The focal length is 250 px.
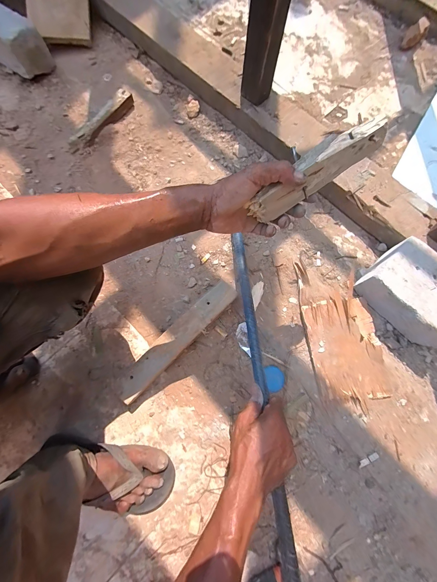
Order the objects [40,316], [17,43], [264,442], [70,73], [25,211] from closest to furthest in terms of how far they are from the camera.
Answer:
[25,211] → [40,316] → [264,442] → [17,43] → [70,73]

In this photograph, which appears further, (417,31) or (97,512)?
(417,31)

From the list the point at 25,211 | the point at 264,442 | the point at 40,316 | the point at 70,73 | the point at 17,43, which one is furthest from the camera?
the point at 70,73

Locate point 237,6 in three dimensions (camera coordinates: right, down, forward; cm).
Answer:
(6.5, -97.4, 84.0)

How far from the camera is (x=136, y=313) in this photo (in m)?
0.574

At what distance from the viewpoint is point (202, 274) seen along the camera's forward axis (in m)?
0.602

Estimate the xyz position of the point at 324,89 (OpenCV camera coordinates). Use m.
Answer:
(0.322, -0.614, 0.746)

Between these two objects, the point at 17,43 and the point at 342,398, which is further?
the point at 17,43

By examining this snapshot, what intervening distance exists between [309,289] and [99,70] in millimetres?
908

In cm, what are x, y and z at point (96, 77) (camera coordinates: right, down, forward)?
(-37.2, -65.4, 75.1)

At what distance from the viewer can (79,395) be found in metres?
0.520

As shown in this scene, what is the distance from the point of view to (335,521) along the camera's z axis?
480 mm

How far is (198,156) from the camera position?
2.264ft

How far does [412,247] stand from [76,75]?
1.028 m

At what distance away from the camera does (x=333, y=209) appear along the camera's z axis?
2.098 feet

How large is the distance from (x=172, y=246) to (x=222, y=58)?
56.7 cm

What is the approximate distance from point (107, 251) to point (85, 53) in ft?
2.868

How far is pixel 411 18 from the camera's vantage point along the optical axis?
2.604 feet

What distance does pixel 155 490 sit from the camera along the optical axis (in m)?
0.468

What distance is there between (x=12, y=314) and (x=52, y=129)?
668 millimetres

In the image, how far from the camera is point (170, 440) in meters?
0.506

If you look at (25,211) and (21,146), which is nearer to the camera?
(25,211)

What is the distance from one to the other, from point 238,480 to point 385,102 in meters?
1.025
